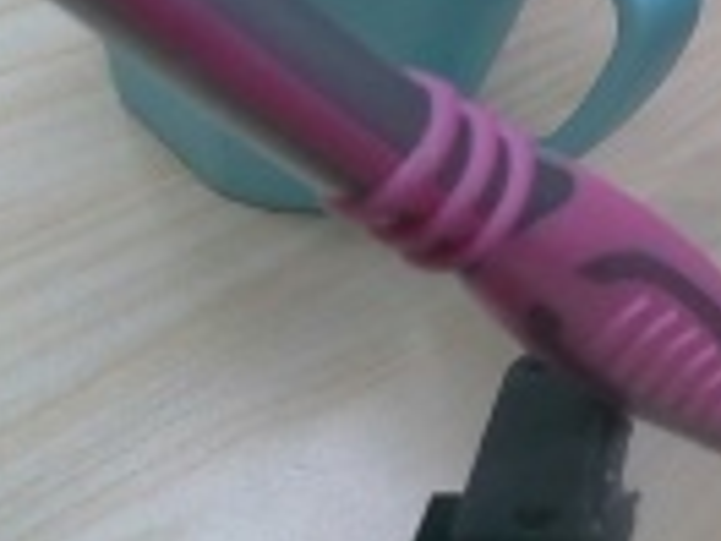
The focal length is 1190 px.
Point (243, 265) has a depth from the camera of 23.7 cm.
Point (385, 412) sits 22.3 cm from the camera.
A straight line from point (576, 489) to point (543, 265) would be 1.5 cm long.
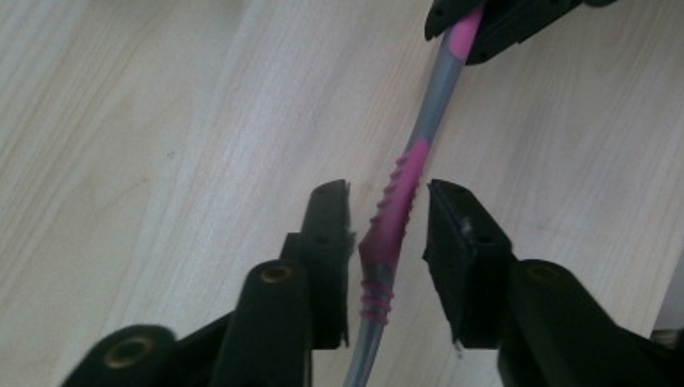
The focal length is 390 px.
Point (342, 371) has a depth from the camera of 16.8 cm.
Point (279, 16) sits 16.9 cm from the camera.
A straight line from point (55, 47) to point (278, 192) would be 11.1 cm long.
